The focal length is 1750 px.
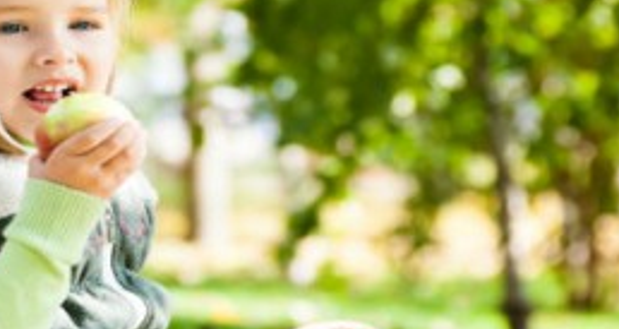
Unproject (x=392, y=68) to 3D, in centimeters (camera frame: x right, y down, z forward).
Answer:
(37, -43, 792)

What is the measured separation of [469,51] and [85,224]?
5.87 meters

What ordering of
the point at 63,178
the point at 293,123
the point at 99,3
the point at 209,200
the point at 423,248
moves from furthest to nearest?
the point at 209,200 > the point at 423,248 > the point at 293,123 > the point at 99,3 > the point at 63,178

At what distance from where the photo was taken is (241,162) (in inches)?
1225

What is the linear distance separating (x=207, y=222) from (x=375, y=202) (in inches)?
298

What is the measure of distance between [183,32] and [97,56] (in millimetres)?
14355

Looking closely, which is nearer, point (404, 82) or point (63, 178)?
point (63, 178)

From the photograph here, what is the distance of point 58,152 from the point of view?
249 cm

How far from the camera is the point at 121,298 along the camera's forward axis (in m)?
2.93

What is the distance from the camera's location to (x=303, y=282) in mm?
13782

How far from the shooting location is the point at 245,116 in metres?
9.28

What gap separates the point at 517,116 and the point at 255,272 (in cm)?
572

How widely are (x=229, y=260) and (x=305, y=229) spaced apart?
9073 millimetres

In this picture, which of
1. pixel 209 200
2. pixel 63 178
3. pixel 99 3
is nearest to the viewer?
pixel 63 178

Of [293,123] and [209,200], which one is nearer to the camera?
[293,123]

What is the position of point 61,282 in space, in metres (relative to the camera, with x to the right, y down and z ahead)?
(-0.36, 0.17, 2.52)

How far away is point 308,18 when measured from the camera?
7639 mm

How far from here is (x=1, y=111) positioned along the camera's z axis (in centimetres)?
291

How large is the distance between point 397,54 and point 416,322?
2.66 metres

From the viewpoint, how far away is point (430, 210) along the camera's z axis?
426 inches

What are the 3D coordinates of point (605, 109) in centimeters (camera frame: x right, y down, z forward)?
(136, -25, 831)

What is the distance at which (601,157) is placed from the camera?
1121 cm

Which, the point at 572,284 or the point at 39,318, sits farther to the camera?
the point at 572,284
